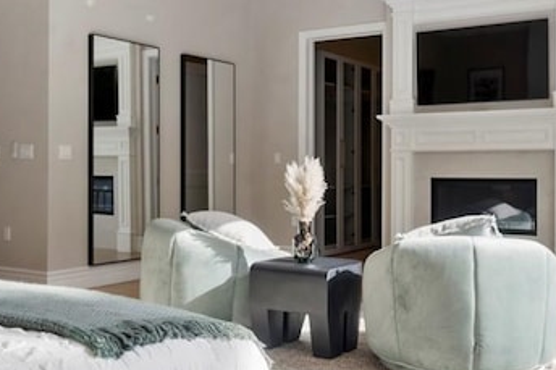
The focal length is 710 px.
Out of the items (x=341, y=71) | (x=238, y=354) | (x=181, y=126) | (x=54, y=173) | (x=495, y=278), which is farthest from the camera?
(x=341, y=71)

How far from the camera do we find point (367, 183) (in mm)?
8758

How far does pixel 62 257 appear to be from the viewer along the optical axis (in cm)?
552

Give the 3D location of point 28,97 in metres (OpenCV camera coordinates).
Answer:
(-1.86, -0.66, 5.51)

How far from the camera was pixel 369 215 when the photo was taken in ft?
28.8

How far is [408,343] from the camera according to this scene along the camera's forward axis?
9.77 ft

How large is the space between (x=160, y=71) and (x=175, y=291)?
121 inches

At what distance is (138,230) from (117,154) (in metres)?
0.66

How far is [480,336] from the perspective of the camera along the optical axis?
9.30ft

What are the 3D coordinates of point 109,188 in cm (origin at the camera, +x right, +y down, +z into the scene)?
(-133, 2, 579)

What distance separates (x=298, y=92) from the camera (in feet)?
23.1

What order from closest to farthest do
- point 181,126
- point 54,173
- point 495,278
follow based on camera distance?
point 495,278, point 54,173, point 181,126

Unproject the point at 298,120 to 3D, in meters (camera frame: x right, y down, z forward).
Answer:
(0.20, -0.64, 7.03)

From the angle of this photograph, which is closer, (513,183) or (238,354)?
(238,354)

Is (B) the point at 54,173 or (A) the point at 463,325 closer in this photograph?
(A) the point at 463,325

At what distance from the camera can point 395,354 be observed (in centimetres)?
305

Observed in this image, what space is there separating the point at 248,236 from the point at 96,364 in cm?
240

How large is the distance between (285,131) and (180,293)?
12.3 feet

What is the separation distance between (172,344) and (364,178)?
7.27m

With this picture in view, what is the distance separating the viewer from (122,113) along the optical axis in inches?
231

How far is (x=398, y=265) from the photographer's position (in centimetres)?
299

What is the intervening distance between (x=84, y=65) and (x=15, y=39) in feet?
1.72

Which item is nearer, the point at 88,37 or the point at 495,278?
the point at 495,278
